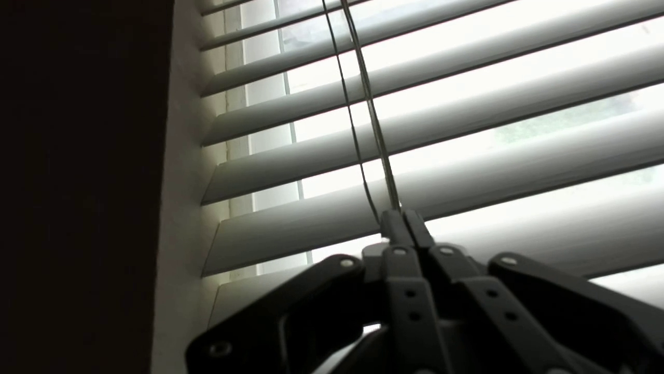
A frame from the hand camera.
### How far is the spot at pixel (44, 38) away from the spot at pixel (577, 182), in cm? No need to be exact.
34cm

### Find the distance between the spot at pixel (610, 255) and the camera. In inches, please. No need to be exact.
7in

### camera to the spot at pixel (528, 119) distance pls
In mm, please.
215mm

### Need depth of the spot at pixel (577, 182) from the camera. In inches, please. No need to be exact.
7in

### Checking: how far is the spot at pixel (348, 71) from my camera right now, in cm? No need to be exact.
26cm

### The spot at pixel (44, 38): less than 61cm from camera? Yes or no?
yes

